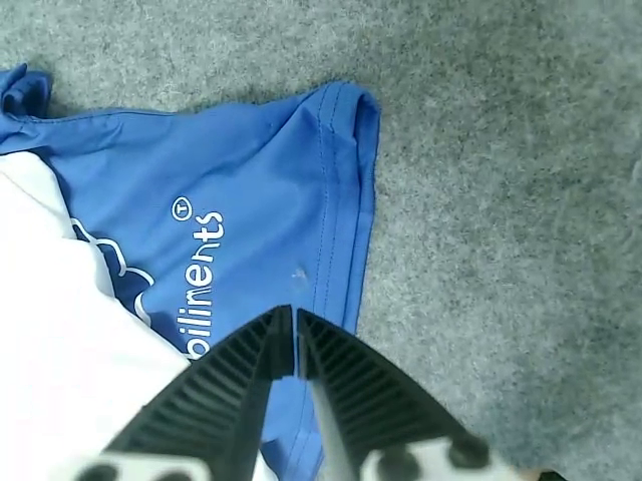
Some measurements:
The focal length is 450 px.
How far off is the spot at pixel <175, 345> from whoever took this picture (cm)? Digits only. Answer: 25.7
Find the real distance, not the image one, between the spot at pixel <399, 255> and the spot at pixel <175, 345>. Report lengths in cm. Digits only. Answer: 13.6
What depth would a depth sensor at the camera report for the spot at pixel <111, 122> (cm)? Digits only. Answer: 23.4
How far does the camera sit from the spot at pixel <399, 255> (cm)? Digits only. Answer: 23.7
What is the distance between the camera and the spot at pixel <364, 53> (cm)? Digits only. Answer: 21.9
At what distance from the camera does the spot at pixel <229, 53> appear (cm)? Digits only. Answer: 22.4
